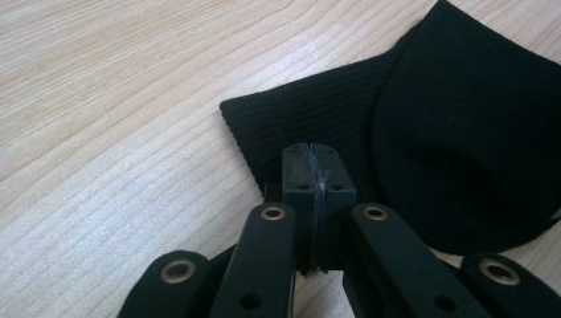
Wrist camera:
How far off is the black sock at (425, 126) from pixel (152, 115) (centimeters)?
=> 11.2 centimetres
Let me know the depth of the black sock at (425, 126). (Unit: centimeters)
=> 11.0 centimetres
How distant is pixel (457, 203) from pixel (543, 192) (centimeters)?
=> 3.5 centimetres
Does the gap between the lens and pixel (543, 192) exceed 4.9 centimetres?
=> Yep
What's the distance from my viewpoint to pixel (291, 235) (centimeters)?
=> 6.3 centimetres
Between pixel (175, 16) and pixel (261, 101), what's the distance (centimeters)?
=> 7.9 centimetres
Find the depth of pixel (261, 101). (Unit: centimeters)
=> 10.9 centimetres
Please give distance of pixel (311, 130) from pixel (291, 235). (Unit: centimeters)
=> 5.2 centimetres
